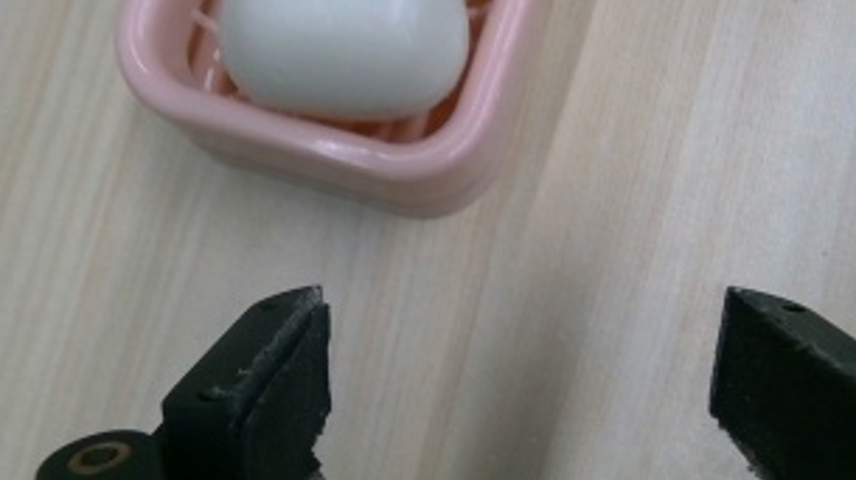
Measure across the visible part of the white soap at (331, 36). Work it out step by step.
Actual size ≈ 4.9 cm
Endpoints: (220, 36), (467, 36)
Size in pixels = 467 − 220 = 247 px
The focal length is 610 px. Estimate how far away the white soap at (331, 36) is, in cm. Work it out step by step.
Distance from the camera = focal length × actual size / size in pixels = 610 × 4.9 / 247 = 12.1 cm
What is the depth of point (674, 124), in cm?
15.4
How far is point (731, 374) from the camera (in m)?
0.096
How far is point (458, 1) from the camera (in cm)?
12.1
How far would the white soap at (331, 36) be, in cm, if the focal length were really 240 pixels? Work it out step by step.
Distance from the camera = focal length × actual size / size in pixels = 240 × 4.9 / 247 = 4.8 cm
